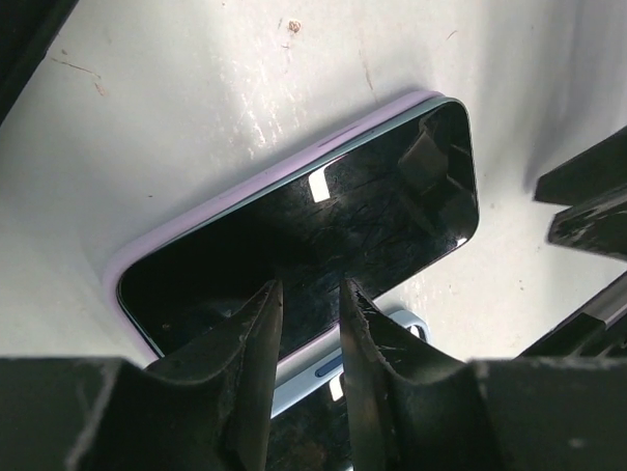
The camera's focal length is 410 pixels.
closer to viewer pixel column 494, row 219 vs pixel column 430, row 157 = pixel column 430, row 157
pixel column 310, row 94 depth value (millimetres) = 148
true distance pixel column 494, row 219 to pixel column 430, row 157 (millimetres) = 86
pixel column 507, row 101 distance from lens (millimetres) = 199
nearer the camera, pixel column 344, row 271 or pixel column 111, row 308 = pixel column 111, row 308
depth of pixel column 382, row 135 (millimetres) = 151
